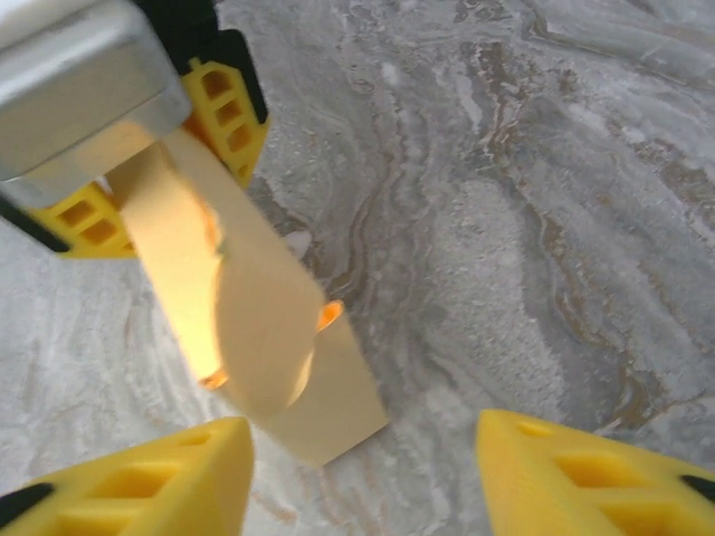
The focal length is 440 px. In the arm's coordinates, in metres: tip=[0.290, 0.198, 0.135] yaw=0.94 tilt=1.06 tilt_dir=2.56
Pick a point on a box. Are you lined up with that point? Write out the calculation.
Box: pixel (261, 335)
Spot straight below the gripper: (391, 506)
Gap right in the picture ≈ -0.031 m
Gap up in the picture ≈ 0.033 m
Picture right, in the arm's axes = (cos(yaw), sin(yaw)) = (cos(0.94), sin(0.94)) = (0.590, 0.808)
Picture up, in the arm's axes = (-sin(yaw), cos(yaw)) = (-0.808, 0.590)
Move = gap right · picture right + gap up · picture up = -0.031 · (0.590, 0.808) + 0.033 · (-0.808, 0.590) = (-0.045, -0.006) m
Goal = tip + move = (0.290, 0.198) + (-0.045, -0.006) = (0.245, 0.192) m
Distance to move = √((-0.045)² + (-0.006)²) = 0.045 m
Lined up (within 0.02 m)? 0.045 ≥ 0.02, so no
